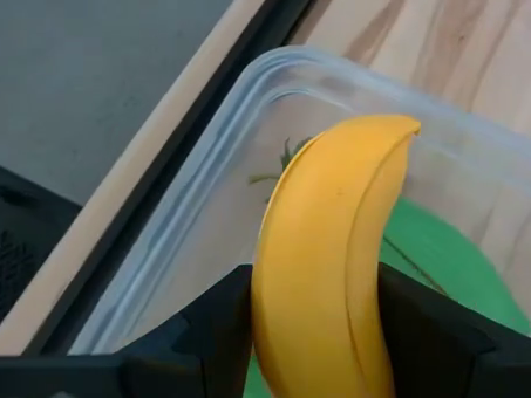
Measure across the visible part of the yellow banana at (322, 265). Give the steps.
Real size ≈ 2.9 cm
Edge pixels: (255, 260), (378, 271)
Apparent size = sqrt((378 - 255)^2 + (271 - 260)^2) = 123 px
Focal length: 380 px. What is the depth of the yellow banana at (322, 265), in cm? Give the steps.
Distance from the camera = focal length * real size / apparent size = 380 * 2.9 / 123 = 9.0 cm
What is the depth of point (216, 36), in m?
0.22
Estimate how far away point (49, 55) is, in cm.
118.5
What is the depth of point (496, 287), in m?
0.15
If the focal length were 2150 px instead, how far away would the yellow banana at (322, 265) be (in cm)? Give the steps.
Distance from the camera = focal length * real size / apparent size = 2150 * 2.9 / 123 = 50.7 cm
